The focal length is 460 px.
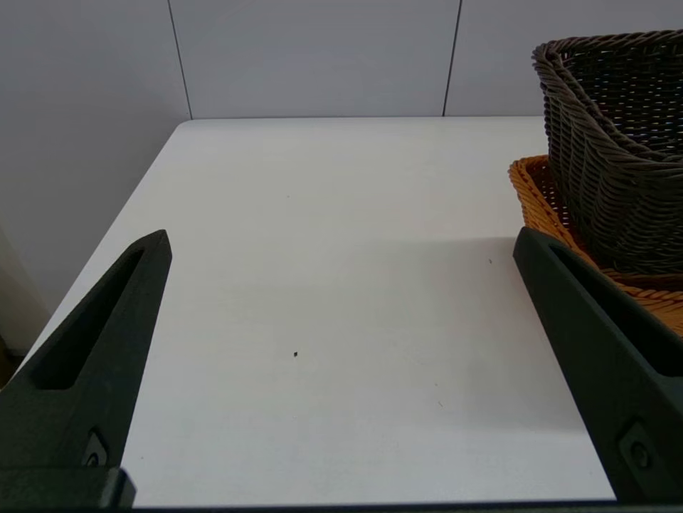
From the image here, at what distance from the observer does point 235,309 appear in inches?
15.65

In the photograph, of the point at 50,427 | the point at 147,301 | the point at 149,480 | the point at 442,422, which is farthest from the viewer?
the point at 442,422

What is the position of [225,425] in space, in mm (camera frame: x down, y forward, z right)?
(117, 312, -80)

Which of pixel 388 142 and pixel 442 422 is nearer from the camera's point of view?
pixel 442 422

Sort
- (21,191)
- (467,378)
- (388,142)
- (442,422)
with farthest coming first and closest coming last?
1. (21,191)
2. (388,142)
3. (467,378)
4. (442,422)

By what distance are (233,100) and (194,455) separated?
56.2 centimetres

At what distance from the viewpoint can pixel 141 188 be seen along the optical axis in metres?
0.553

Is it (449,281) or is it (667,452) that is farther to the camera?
(449,281)

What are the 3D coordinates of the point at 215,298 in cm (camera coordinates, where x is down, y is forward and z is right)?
(3.8, 40.8, -11.4)

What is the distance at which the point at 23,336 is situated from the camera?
44.09 inches

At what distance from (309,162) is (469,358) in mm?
350

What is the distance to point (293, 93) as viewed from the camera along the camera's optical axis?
2.309 ft

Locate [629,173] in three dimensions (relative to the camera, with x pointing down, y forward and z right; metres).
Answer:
(-0.048, 0.274, 0.167)

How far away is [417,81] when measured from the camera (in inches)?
27.42

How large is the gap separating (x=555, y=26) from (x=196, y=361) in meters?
0.649

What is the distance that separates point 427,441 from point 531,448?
0.221 ft

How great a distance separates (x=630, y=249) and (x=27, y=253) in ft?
3.320

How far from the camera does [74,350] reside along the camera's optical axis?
0.081 metres

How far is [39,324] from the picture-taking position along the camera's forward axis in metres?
1.092

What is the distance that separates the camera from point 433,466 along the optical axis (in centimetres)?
29.6

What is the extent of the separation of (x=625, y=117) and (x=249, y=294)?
376 millimetres

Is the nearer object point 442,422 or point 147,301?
point 147,301

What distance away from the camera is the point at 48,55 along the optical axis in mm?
656
